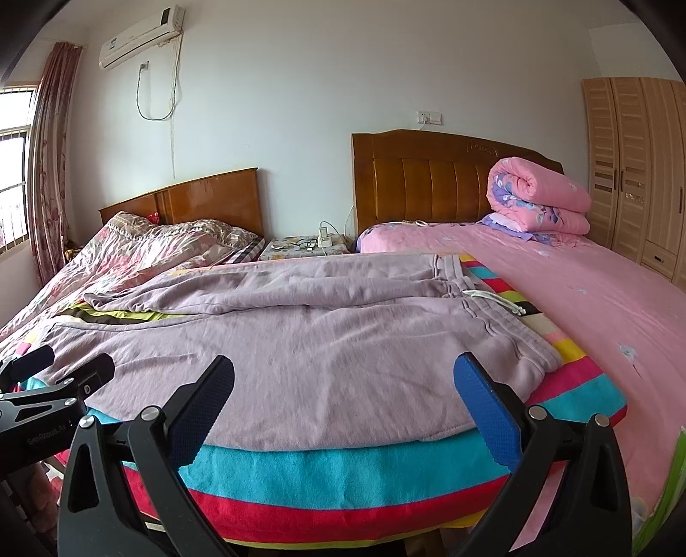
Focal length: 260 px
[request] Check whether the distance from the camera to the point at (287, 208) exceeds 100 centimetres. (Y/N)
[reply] Y
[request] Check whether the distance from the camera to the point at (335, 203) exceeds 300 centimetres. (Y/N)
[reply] N
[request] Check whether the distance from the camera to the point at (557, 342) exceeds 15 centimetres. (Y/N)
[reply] Y
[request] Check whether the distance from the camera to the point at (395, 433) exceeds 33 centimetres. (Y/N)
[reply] N
